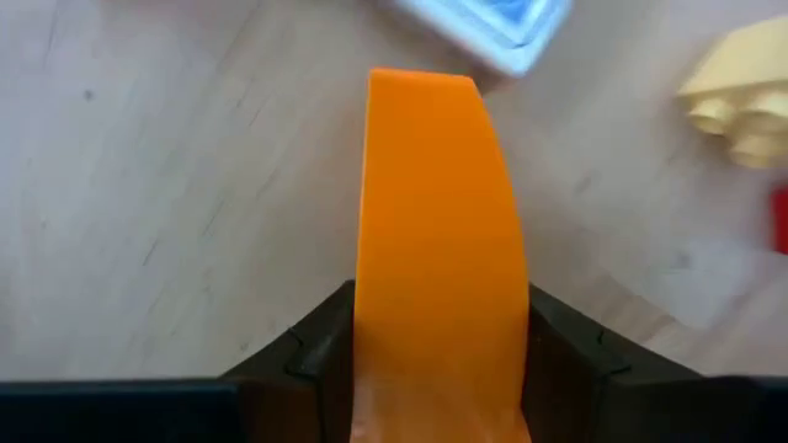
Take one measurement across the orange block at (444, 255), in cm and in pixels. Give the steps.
Actual size: about 3.2 cm
Opposite edges: (358, 255), (523, 255)
Size in pixels = 523 - 358 = 165 px
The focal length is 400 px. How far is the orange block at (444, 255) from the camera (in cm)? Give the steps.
Distance from the camera = focal length * actual size / size in pixels = 400 * 3.2 / 165 = 7.8 cm
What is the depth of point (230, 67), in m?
0.10
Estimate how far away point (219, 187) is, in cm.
10.6
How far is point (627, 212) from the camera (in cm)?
11.4
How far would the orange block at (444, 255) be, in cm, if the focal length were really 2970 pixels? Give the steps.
Distance from the camera = focal length * actual size / size in pixels = 2970 * 3.2 / 165 = 57.6 cm
